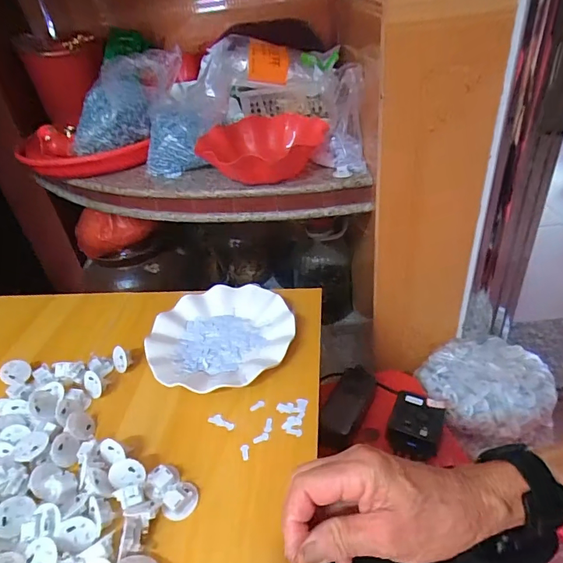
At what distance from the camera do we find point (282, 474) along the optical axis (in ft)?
1.346

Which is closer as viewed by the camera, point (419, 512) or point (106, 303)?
point (419, 512)

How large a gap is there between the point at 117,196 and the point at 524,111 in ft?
2.305

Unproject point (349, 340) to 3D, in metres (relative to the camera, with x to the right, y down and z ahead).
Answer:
(0.186, 0.162, 1.177)

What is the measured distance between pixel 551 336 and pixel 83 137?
1185mm

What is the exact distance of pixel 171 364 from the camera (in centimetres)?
51.7

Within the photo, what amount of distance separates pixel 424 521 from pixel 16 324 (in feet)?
2.142

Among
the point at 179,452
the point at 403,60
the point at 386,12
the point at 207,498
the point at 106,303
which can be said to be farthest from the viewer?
the point at 106,303

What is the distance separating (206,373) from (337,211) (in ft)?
1.237

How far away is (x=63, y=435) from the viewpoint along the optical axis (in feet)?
1.445

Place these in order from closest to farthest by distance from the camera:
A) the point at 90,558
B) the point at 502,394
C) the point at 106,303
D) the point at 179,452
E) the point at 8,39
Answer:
the point at 90,558, the point at 179,452, the point at 106,303, the point at 502,394, the point at 8,39

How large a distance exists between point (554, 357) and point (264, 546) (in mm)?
969

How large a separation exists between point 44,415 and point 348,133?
0.633m

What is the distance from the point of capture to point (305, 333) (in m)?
0.544

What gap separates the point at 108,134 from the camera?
0.833 m

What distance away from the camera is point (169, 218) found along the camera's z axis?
80.2 centimetres

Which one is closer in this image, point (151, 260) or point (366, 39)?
point (366, 39)

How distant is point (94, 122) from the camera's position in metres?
0.825

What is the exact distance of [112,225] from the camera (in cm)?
103.0

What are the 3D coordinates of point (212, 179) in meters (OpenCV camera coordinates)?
(-0.124, -0.182, 0.769)

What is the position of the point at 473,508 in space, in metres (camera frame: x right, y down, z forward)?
(0.118, 0.140, 0.264)

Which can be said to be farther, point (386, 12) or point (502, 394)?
point (502, 394)

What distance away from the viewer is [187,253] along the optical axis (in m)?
1.179
